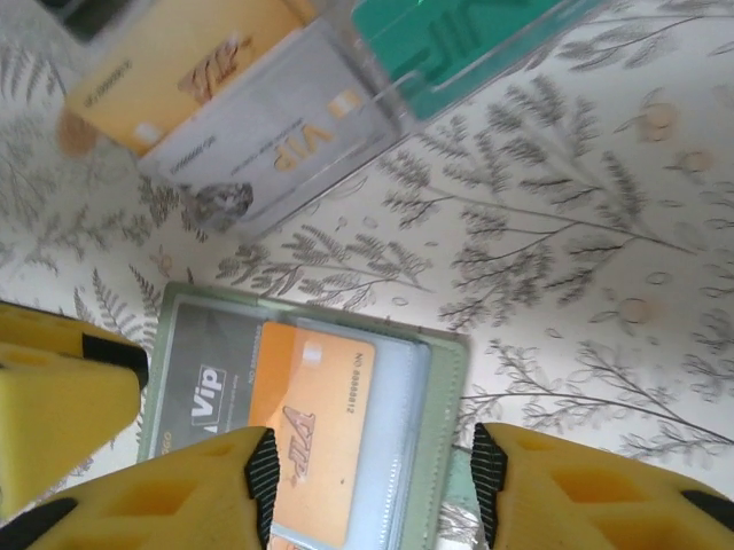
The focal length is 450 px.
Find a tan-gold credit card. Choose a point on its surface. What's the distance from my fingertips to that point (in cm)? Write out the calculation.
Where the fingertips would meet: at (376, 445), depth ≈ 9.3 cm
Tan-gold credit card: at (314, 375), depth ≈ 19.1 cm
Ahead = object depth - fingertip depth = 19.1 - 9.3 = 9.8 cm
Right of the fingertips ≈ -2.5 cm
Down from the fingertips ≈ 0.7 cm
Distance = √(ahead² + right² + down²) = √(9.8² + (-2.5)² + 0.7²) = 10.1 cm
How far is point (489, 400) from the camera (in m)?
0.173
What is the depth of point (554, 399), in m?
0.165
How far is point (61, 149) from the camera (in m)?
0.280
